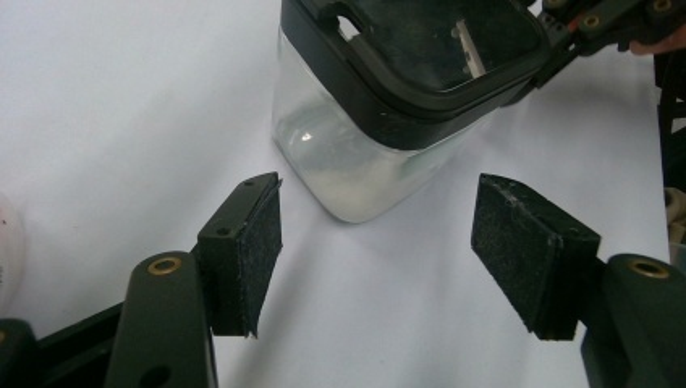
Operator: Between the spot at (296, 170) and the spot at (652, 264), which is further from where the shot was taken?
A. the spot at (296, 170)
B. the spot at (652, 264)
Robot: A.
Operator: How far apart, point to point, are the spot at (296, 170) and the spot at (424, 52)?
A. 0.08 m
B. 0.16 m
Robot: A.
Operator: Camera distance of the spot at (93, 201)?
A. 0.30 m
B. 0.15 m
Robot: B.
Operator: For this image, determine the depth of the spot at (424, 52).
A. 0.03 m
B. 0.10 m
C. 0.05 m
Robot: B.
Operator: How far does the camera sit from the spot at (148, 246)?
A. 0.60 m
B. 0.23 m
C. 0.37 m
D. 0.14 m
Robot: D.
